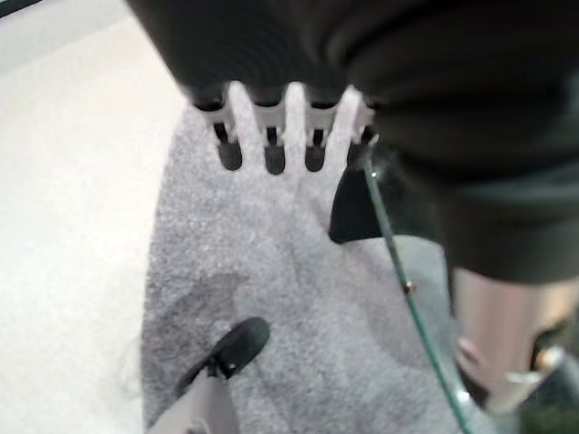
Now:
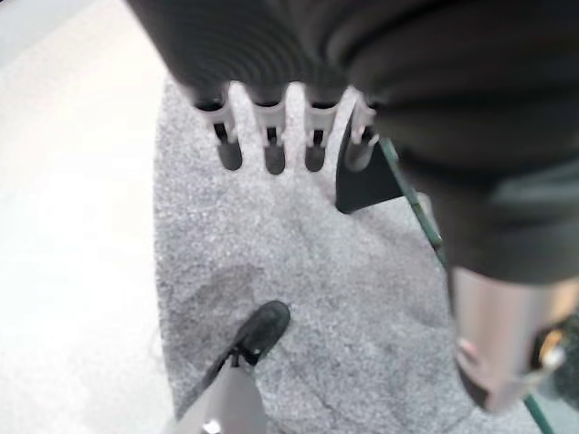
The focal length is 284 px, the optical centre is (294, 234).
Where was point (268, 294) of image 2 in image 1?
[251, 310]
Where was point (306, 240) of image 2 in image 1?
[295, 263]
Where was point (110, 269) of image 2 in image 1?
[104, 263]
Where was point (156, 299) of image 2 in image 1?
[143, 299]
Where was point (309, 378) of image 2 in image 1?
[279, 400]
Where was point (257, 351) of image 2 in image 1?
[232, 365]
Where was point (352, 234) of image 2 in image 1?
[340, 264]
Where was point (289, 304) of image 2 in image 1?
[270, 323]
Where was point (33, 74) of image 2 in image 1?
[65, 70]
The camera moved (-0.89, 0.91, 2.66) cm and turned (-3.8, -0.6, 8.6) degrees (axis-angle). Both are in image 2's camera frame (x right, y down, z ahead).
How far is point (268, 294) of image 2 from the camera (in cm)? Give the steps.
Match in image 1: (251, 310)
Lens distortion: small
Without the rotation = (251, 310) rotated by (3.8, 0.6, -8.6) degrees = (265, 295)
Parallax in x = 265 - 268 = -3 px, too small to triangulate
Depth ≈ 58.6 cm
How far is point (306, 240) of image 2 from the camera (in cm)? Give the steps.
Match in image 1: (295, 263)
Lens distortion: small
Without the rotation = (295, 263) rotated by (3.8, 0.6, -8.6) degrees = (301, 243)
Parallax in x = 301 - 306 = -5 px, too small to triangulate
Depth ≈ 63.5 cm
